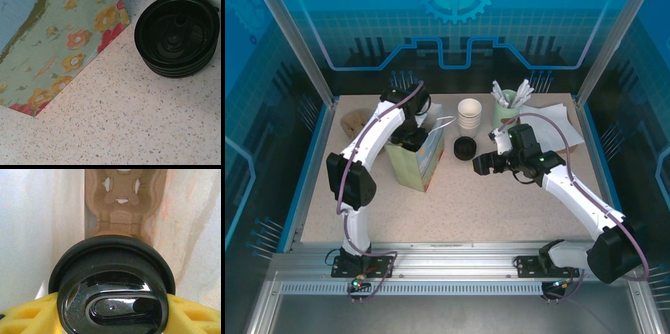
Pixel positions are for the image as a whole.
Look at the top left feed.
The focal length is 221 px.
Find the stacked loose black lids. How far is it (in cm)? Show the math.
Pixel: (176, 33)
Opposite edges: (134, 35), (218, 35)
Apparent size = 218 - 134 = 84 px
Real size ≈ 8.8 cm
Distance = focal length · real size / apparent size = 221 · 8.8 / 84 = 23.2 cm
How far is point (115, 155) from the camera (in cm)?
28.3
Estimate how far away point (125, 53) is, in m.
0.320
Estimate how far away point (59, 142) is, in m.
0.319
